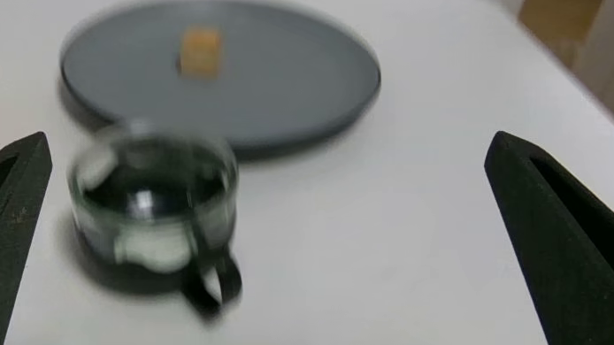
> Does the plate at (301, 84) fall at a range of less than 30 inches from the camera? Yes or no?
yes
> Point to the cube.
(200, 49)
